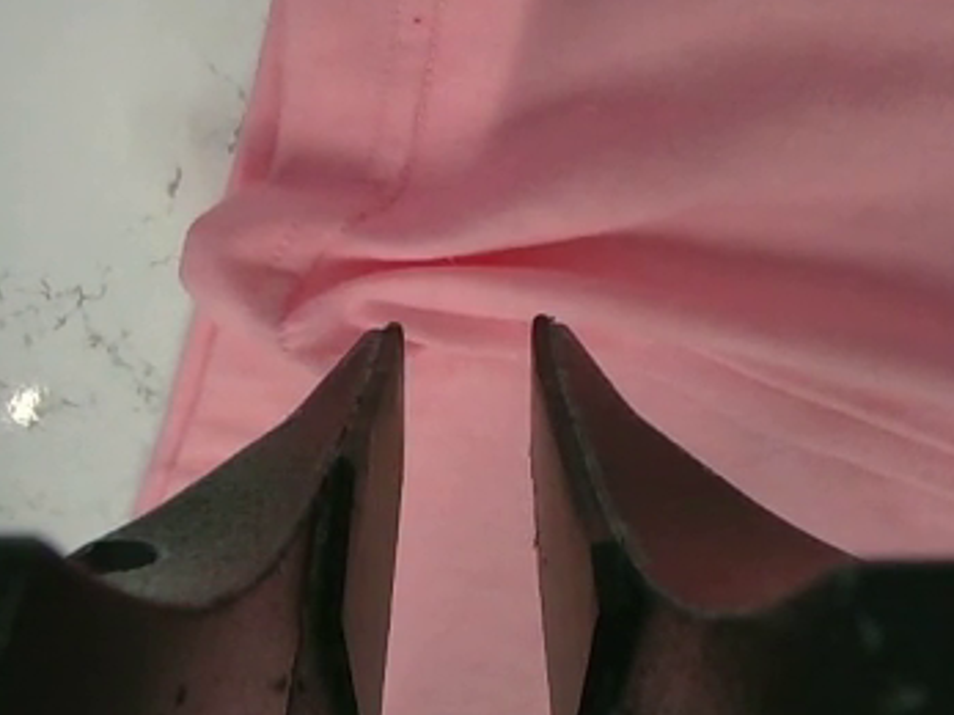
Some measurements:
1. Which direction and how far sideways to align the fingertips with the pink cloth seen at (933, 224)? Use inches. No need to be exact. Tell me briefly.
3 inches to the right, roughly.
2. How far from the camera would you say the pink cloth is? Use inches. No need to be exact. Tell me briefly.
7 inches from the camera.
